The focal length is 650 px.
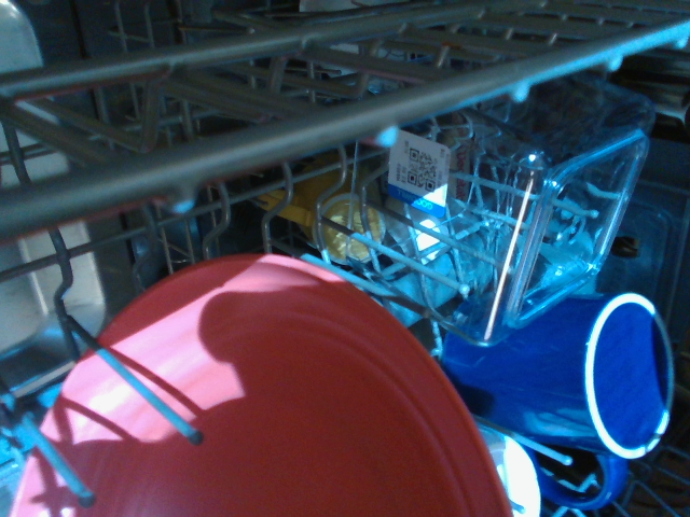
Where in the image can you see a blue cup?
(588, 379)

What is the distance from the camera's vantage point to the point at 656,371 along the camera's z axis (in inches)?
13.51
